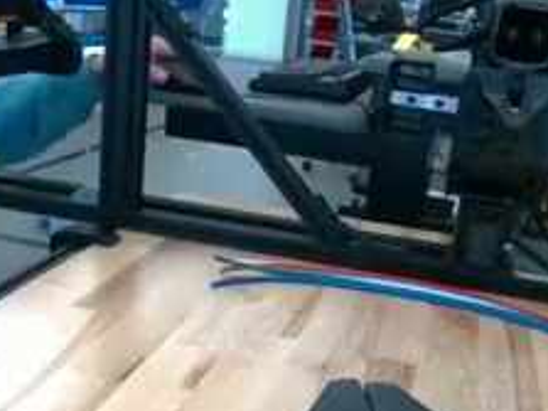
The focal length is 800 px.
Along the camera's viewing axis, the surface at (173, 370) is 52.0 centimeters out.
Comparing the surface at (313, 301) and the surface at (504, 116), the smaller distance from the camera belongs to the surface at (504, 116).
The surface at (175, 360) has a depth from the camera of 53.6 centimeters.
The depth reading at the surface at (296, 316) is 63.1 centimeters.
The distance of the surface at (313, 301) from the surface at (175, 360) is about 16.5 centimeters.
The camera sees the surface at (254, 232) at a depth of 78.6 centimeters.
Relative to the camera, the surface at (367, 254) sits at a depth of 75.9 centimeters.
